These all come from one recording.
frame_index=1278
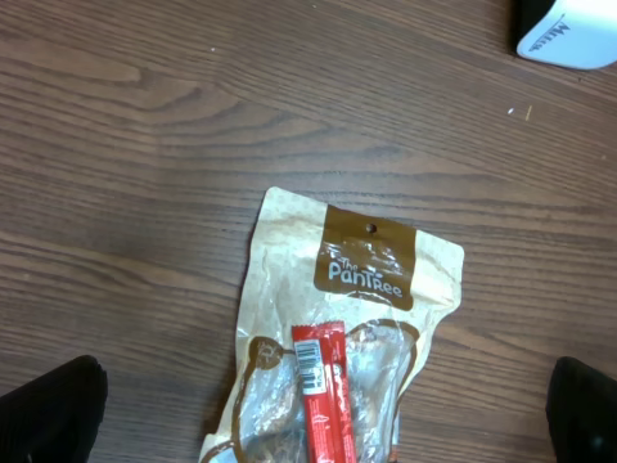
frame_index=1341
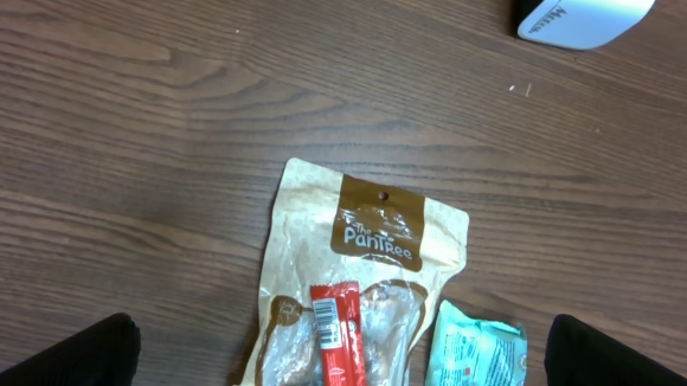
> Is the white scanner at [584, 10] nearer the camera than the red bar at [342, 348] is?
No.
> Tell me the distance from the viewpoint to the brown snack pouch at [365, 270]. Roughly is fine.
Approximately 11 inches.
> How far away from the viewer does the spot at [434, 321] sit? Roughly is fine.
Approximately 12 inches.
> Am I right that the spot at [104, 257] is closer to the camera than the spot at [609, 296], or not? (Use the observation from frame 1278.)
Yes.
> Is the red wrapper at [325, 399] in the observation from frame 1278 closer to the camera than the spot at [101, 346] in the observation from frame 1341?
No.
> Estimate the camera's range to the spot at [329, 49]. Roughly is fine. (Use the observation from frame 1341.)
Approximately 12 inches.
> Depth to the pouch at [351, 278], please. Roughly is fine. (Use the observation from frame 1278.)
Approximately 11 inches.
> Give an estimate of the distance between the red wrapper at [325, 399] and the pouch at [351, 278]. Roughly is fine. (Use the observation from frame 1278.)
Approximately 3 inches.
